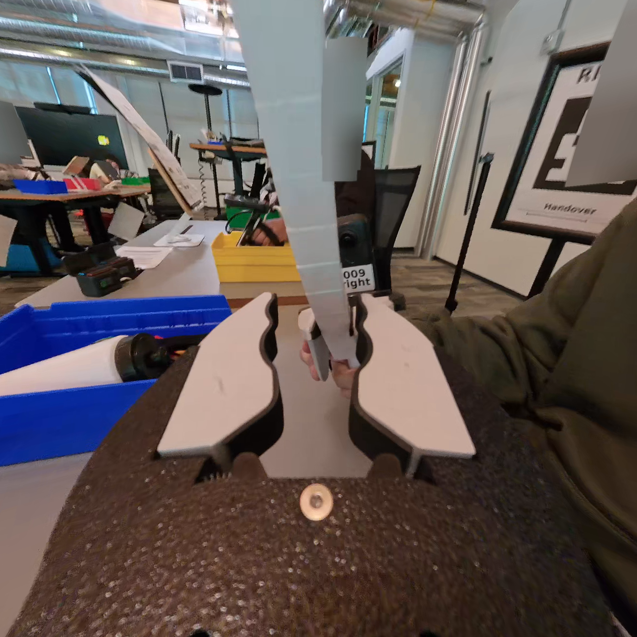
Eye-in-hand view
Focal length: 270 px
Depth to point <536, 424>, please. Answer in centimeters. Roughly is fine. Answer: 36 centimeters.
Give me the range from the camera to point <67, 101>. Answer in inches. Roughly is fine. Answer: 195 inches.
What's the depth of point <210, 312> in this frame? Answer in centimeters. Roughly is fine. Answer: 46 centimeters.
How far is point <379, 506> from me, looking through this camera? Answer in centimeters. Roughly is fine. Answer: 5 centimeters.
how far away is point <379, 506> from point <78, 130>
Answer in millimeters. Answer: 7270 millimeters.
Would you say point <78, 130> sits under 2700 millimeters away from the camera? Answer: No.
